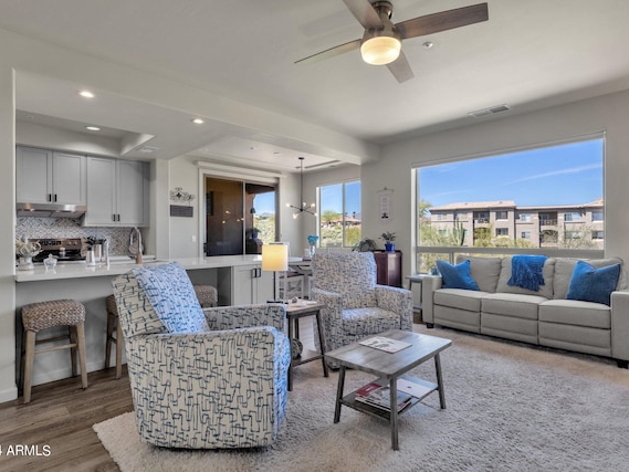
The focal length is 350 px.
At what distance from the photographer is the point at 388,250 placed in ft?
18.5

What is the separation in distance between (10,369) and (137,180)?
397 cm

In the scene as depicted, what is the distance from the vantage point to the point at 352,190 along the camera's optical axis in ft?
24.8

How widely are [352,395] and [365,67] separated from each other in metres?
2.76

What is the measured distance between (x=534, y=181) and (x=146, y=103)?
15.2ft

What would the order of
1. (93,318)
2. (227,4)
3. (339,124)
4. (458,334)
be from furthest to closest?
1. (339,124)
2. (458,334)
3. (93,318)
4. (227,4)

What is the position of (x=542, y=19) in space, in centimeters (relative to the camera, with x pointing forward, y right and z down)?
(247, 164, -156)

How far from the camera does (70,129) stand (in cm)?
517

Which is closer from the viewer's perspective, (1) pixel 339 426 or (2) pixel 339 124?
(1) pixel 339 426

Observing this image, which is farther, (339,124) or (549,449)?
(339,124)

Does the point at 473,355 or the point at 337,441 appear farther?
the point at 473,355

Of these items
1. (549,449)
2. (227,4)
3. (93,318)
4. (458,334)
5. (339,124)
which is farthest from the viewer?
(339,124)

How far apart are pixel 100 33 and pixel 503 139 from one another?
458 centimetres

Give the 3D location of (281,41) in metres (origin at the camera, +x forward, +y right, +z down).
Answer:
(2.80, -0.26, -1.55)

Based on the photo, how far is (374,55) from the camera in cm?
216

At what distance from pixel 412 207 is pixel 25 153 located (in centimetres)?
569

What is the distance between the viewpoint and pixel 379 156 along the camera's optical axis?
5.99 m

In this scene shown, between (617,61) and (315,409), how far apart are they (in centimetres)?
391

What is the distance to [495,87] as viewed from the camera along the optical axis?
3666 mm

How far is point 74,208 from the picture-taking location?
17.5 ft

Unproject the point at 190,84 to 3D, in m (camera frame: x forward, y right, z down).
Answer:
(3.58, -1.24, -1.53)

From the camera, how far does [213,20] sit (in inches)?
100

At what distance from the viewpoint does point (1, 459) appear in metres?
1.95
